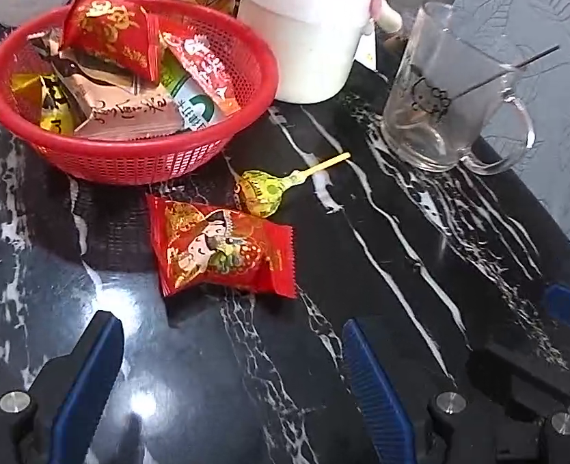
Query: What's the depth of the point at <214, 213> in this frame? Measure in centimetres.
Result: About 21.4 centimetres.
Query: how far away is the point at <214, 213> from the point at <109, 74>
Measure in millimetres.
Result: Best guess: 100 millimetres.
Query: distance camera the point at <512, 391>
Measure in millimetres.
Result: I'd say 117 millimetres.
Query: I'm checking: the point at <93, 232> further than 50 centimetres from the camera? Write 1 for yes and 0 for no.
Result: 0
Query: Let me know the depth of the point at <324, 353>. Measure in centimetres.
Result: I'd say 20.1 centimetres.
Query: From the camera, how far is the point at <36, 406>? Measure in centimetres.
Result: The camera is 6.9 centimetres from the point at <36, 406>.
